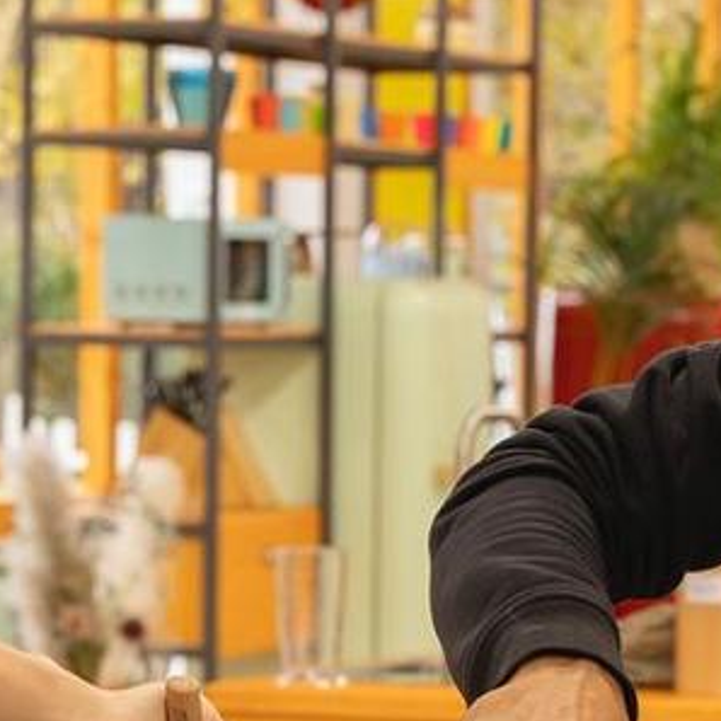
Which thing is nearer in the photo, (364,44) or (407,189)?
(364,44)

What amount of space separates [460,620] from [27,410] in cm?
481

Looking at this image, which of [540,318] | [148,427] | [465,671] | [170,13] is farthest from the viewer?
[540,318]

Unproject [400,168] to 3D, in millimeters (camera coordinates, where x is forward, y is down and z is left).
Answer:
(8340, -565, -117)

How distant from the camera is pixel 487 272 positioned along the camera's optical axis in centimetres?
999

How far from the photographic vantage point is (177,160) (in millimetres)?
8146

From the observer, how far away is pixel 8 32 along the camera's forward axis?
768 centimetres

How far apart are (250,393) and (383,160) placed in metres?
0.86

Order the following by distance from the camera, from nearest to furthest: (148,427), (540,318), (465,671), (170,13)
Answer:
(465,671) < (148,427) < (170,13) < (540,318)

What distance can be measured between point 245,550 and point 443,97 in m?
1.55

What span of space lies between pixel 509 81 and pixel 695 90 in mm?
1644

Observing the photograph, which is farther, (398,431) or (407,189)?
(407,189)

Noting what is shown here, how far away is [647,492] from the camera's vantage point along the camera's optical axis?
2187 millimetres

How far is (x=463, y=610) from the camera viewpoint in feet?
6.48

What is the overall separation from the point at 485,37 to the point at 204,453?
372 centimetres

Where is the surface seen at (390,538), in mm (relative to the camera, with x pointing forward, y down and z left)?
(7399, 465, -79)

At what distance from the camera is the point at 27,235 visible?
22.9 ft

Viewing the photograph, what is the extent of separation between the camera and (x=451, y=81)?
30.8ft

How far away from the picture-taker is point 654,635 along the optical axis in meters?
4.32

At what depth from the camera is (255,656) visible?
7180 millimetres

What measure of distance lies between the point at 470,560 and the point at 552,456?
0.19 metres

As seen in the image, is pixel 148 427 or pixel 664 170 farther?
pixel 664 170

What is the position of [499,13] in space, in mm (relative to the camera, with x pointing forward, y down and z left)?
(10398, -1268, -507)
